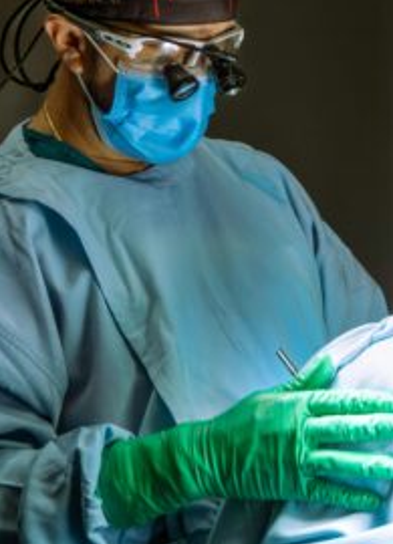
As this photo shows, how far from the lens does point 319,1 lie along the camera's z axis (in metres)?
4.14

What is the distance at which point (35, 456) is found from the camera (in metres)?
1.53

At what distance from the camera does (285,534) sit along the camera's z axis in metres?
1.37

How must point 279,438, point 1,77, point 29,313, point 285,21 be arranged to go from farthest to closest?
1. point 285,21
2. point 1,77
3. point 29,313
4. point 279,438

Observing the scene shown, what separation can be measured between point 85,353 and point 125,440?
0.20 metres

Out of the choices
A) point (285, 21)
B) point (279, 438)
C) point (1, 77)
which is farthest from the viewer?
point (285, 21)

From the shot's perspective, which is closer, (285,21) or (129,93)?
(129,93)

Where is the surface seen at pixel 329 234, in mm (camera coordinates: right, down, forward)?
(178, -50, 1983)

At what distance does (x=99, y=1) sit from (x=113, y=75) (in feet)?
0.29

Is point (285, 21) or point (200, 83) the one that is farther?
point (285, 21)

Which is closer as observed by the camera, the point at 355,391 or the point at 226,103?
the point at 355,391

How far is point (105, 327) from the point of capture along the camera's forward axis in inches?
65.5

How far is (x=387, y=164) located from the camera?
4292 mm

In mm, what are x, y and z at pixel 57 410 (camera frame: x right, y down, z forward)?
(-152, 151, 1645)

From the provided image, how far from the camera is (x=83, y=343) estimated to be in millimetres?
1688

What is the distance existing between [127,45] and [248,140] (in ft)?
7.34

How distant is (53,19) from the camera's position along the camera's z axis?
176 centimetres

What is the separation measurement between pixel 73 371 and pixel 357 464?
454 millimetres

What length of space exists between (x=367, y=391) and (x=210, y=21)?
0.54 metres

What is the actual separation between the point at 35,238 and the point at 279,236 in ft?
1.13

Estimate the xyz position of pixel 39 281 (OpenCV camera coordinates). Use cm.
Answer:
(-17, 1, 164)

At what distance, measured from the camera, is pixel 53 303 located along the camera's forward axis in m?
1.68

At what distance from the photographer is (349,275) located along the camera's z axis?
6.43 ft
